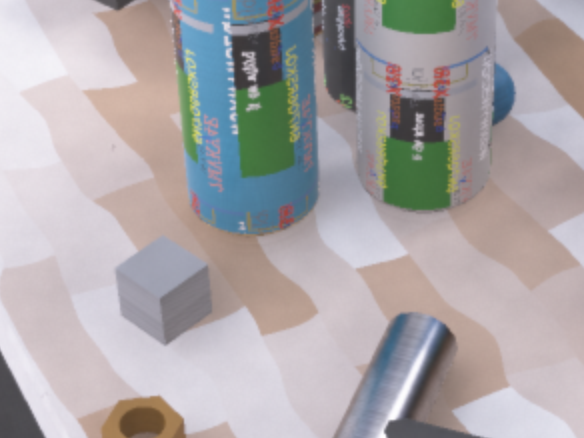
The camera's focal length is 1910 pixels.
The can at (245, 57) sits 28 inches from the camera.
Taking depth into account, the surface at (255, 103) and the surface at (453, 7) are 3 inches apart.
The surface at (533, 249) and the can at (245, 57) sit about 6 inches from each other.
